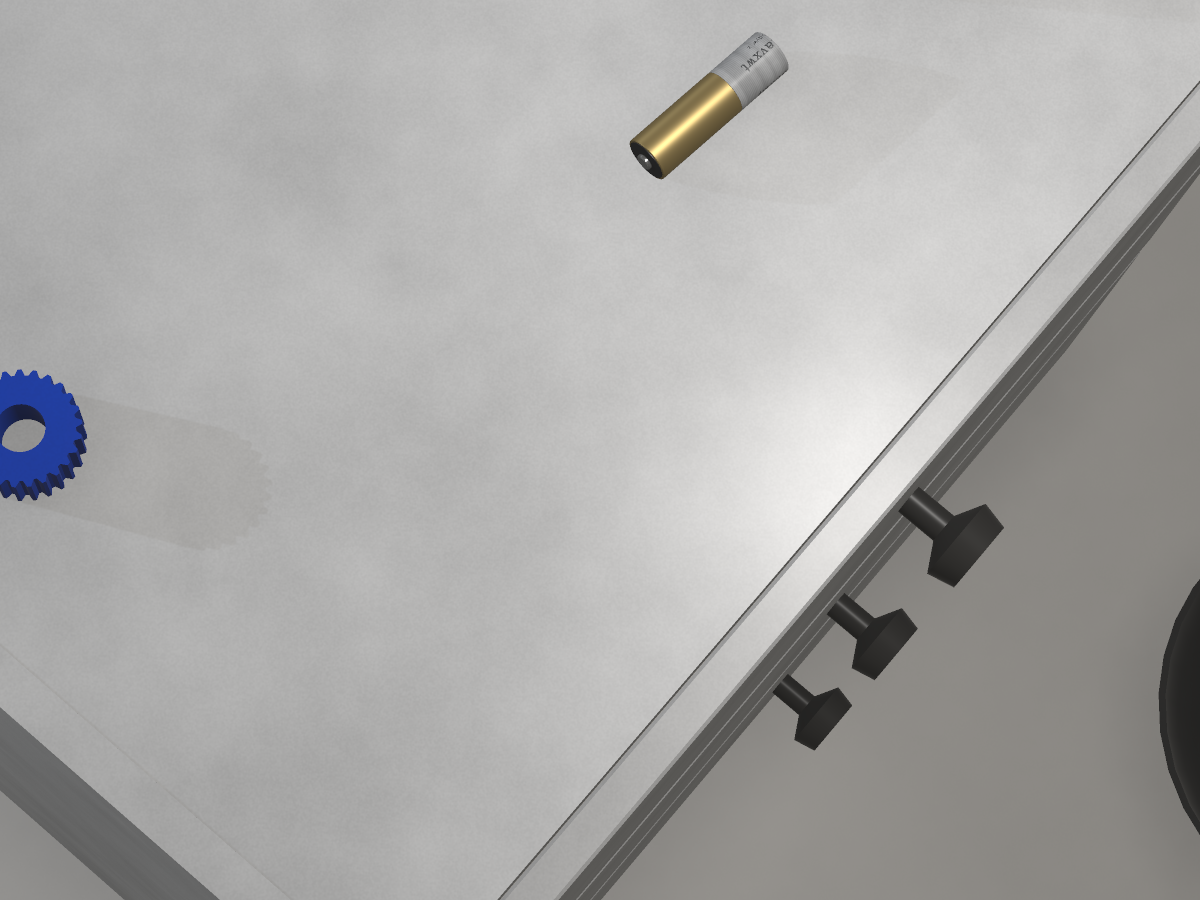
distance between the battery at (709, 105) and the gear at (55, 442)	20.6 cm
point (200, 579) distance from viewpoint	83.8 cm
range to the gear at (55, 442)	82.9 cm
farther of point (1173, 670) and point (490, 356)	Point (1173, 670)
closer one (point (525, 783), point (46, 814))	Point (525, 783)
measured depth of the battery at (709, 105)	86.9 cm
estimated depth of point (345, 615)	83.8 cm
distance from camera to point (502, 235)	87.0 cm
